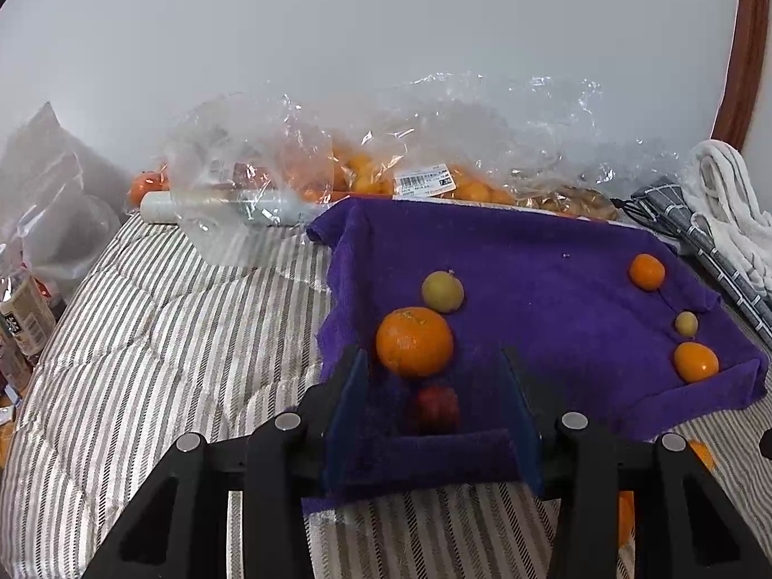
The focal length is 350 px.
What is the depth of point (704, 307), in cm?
25.0
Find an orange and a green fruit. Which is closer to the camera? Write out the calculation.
Orange: pixel (415, 344), depth ≈ 17.0 cm
Green fruit: pixel (443, 291), depth ≈ 21.7 cm
Compare the depths: 17.0 < 21.7
Closer to the camera: orange
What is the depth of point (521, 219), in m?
0.306
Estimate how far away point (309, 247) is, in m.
0.271
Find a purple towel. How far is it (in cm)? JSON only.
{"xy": [550, 291], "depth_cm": 27.0}
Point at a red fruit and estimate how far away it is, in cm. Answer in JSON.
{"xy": [437, 416], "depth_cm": 14.8}
